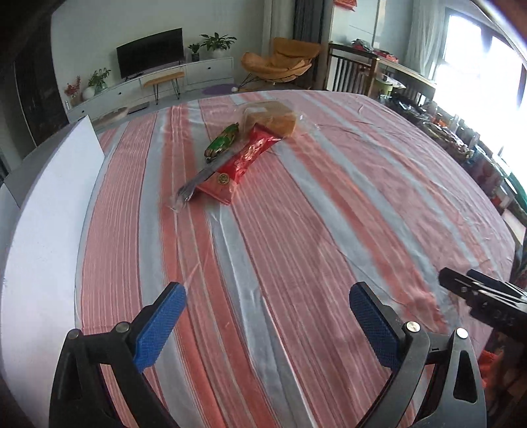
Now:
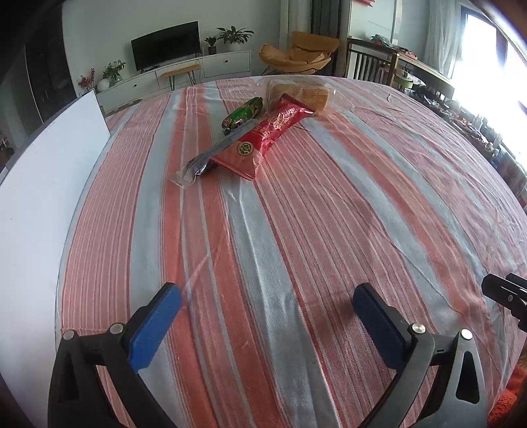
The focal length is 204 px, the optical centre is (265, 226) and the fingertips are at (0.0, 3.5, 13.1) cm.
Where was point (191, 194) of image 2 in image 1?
[182, 216]
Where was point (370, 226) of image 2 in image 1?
[320, 236]
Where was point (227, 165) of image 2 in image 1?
[209, 192]
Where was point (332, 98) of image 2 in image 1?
[301, 120]
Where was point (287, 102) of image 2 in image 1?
[258, 131]
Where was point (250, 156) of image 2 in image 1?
[227, 185]
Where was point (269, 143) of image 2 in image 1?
[242, 172]
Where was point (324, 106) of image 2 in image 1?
[293, 129]
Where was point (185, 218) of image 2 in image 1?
[179, 235]
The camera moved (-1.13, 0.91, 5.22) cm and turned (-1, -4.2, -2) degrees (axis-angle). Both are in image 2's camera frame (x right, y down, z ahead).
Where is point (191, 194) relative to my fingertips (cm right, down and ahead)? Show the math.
In image 1: (182, 216)
Lens distortion: too large to triangulate
Depth by eye ≈ 16.3 cm
Right of the camera ≈ -6.3 cm
Down from the camera ≈ -2.7 cm
Offset = (right, down, depth) - fingertips = (-6.3, -2.7, 16.3) - (0.0, 3.5, 13.1) = (-6.3, -6.2, 3.2) cm
Between the fingers? no
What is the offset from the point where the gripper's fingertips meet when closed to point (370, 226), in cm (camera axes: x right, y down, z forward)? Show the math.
In image 1: (320, 236)
Lens distortion: too large to triangulate
Depth by eye ≈ 14.2 cm
Right of the camera ≈ 8.1 cm
Down from the camera ≈ 0.0 cm
Offset = (right, down, depth) - fingertips = (8.1, 0.0, 14.2) - (0.0, 3.5, 13.1) = (8.1, -3.5, 1.1) cm
Between the fingers? no
